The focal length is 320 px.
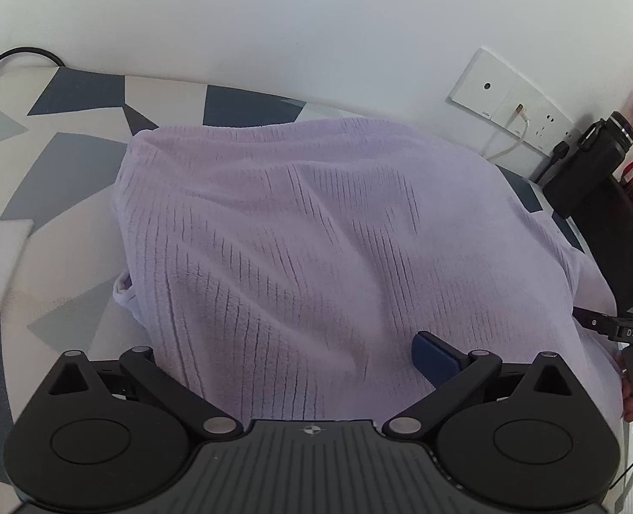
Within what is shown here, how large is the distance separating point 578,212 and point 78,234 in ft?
2.411

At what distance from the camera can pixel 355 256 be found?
6.00 inches

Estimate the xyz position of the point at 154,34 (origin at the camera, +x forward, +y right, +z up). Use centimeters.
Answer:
(22.4, -15.8, 21.8)

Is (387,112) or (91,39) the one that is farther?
(387,112)

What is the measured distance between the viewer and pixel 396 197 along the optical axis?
0.570ft

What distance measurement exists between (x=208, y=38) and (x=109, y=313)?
0.276m

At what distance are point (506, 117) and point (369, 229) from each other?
0.384 m

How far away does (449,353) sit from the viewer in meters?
0.105

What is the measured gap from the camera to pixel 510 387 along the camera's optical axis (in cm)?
8.2

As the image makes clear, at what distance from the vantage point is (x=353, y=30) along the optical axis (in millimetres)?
269

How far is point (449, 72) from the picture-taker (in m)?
0.317

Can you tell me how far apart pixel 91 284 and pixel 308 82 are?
0.295 meters

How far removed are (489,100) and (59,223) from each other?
1.593ft

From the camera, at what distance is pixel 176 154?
156mm

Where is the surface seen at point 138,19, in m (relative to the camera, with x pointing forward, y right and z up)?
(0.204, -0.169, 0.227)

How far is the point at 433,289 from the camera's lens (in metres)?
0.149

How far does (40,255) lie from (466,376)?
0.214 meters

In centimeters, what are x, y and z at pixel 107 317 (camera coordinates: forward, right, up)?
(13.4, -10.5, -3.0)

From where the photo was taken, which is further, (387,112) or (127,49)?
(387,112)

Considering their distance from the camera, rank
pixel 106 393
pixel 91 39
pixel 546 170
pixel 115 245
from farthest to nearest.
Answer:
pixel 546 170 > pixel 91 39 > pixel 115 245 > pixel 106 393

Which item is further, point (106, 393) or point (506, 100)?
point (506, 100)

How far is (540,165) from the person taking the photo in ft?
1.538

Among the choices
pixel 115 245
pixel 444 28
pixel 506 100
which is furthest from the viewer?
pixel 506 100
